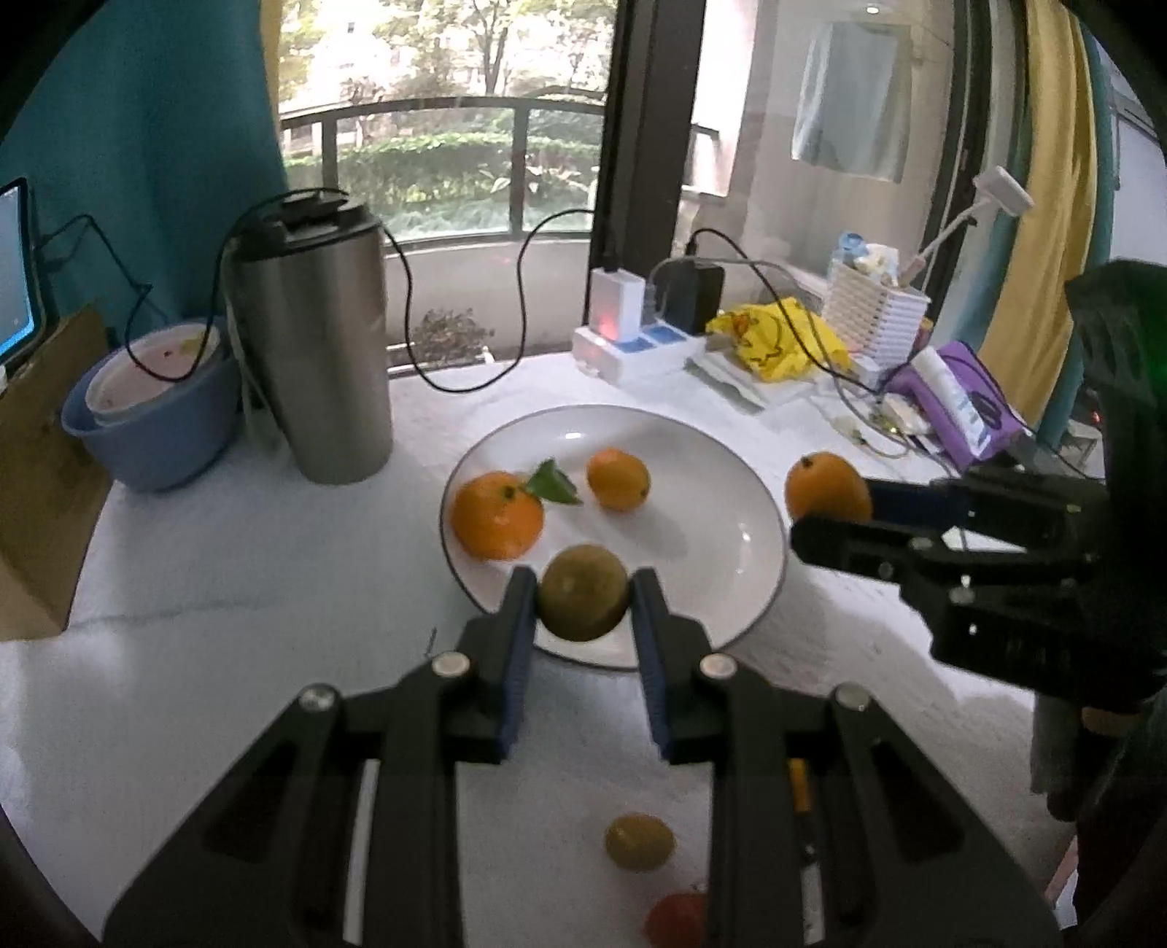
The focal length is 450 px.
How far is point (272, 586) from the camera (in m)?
0.189
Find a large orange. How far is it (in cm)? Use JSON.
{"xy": [498, 515], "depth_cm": 20.0}
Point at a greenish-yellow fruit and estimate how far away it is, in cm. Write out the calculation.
Position in the image: (584, 593)
Edges: (581, 643), (585, 543)
Span in the image = √((585 - 581)² + (643 - 543)²) = 100 px
True span ≈ 2.6 cm
Distance from the camera = focal length × true span / span in the image = 450 × 2.6 / 100 = 11.7 cm
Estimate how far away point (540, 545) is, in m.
0.228
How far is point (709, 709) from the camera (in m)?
0.071
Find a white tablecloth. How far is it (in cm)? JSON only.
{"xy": [219, 584], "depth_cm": 18.0}
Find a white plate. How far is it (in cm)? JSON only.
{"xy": [701, 467], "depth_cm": 26.9}
